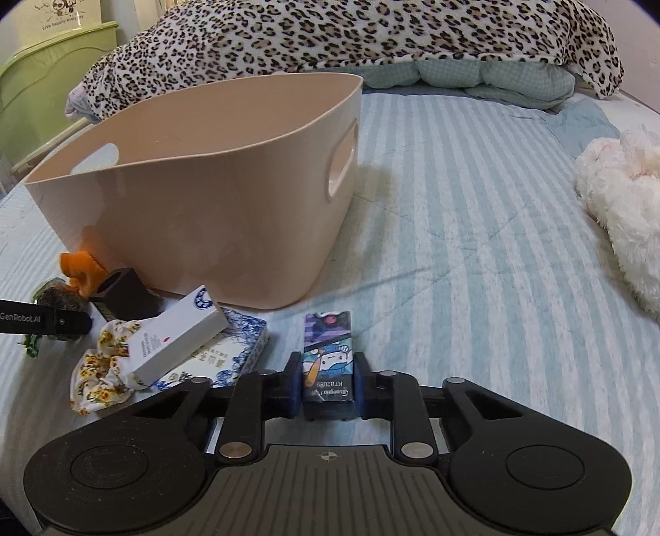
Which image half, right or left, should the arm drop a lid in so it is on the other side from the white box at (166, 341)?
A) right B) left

A

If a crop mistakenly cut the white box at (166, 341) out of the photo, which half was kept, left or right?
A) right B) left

A

